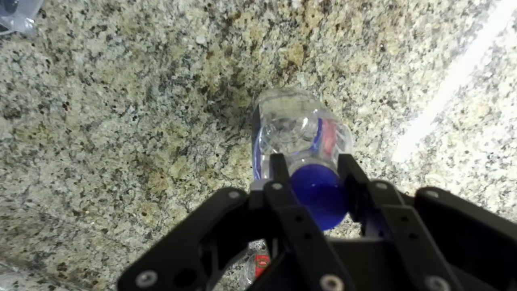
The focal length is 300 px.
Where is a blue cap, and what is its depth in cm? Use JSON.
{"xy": [316, 187], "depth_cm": 14.2}
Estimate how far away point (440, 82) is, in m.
0.335
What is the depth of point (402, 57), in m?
0.326
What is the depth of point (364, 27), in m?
0.314
